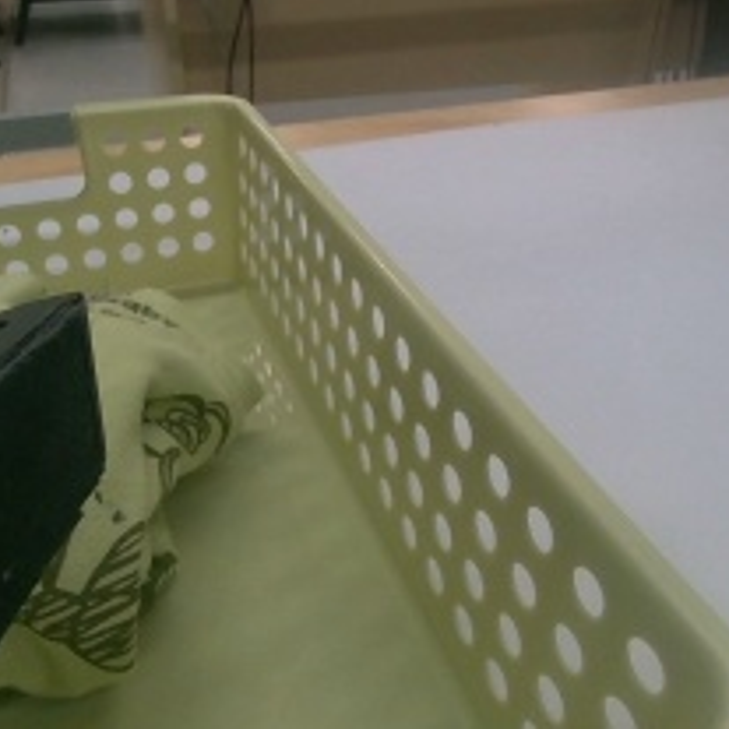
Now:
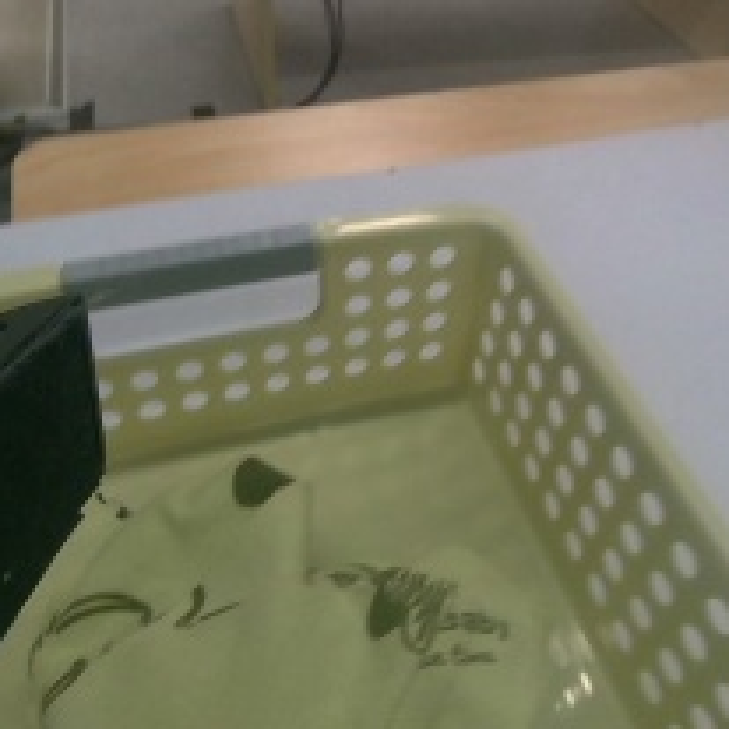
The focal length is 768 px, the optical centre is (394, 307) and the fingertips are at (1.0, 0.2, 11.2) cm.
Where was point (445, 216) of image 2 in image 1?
[189, 98]
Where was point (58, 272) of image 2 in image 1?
out of view
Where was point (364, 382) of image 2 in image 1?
[144, 271]
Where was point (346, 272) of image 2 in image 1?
[104, 147]
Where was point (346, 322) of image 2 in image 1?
[113, 200]
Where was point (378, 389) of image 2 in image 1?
[159, 279]
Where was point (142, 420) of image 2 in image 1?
out of view
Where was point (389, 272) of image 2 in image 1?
[144, 150]
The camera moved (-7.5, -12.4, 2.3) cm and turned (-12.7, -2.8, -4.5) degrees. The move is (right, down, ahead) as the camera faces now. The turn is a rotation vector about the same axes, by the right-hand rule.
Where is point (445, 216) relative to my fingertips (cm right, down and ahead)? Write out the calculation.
Match in image 1: (189, 98)
Lens distortion: small
With the camera's turn undone = (189, 98) rotated by (12.7, 2.8, 4.5) degrees = (237, -112)
Parallax in y = -112 − 216 = -328 px
Pixels from centre = -112 − 307 = -419 px
Depth = (focal length × move down − pixels from centre × move ahead) / parallax = (768 × (-12.4) − (-419) × 2.3) / (-328) = (-9523.2 − (-963.7)) / (-328) = -8559.5 / (-328) = 26.1 cm
Right of the camera = (x − centre x) × depth / focal length = (445 − 394) × 26.1 / 768 = 1.7 cm
Down from the camera = (y − centre y) × depth / focal length = (216 − 307) × 26.1 / 768 = -3.1 cm
From the fingertips = (right, down, depth) − fingertips = (1.7, -3.1, 26.1) − (1.0, 0.2, 11.2) = (0.7, -3.3, 14.9) cm
Between the fingers? no
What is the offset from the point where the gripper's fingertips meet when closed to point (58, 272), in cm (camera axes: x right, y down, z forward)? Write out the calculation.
Match in image 1: out of view, so can't triangulate
Depth by eye ≈ 23.2 cm
Right of the camera = (x − centre x) × depth / focal length = (58 − 394) × 23.2 / 768 = -10.2 cm
Down from the camera = (y − centre y) × depth / focal length = (272 − 307) × 23.2 / 768 = -1.1 cm
From the fingertips = (right, down, depth) − fingertips = (-10.2, -1.1, 23.2) − (1.0, 0.2, 11.2) = (-11.2, -1.3, 12.0) cm
Between the fingers? no
